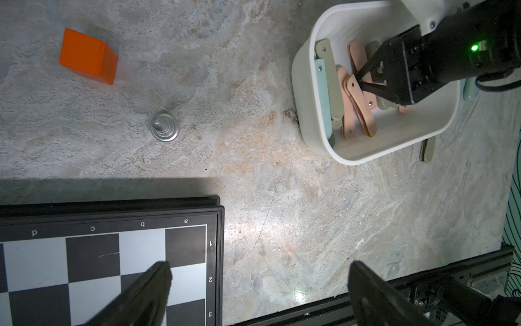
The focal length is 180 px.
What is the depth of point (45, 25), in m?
0.168
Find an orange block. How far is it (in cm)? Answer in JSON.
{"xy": [87, 56], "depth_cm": 15.7}
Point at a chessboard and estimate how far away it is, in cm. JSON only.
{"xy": [73, 258], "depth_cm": 16.0}
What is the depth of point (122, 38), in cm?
18.7
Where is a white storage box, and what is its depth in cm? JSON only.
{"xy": [366, 22], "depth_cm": 23.1}
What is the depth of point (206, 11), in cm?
20.8
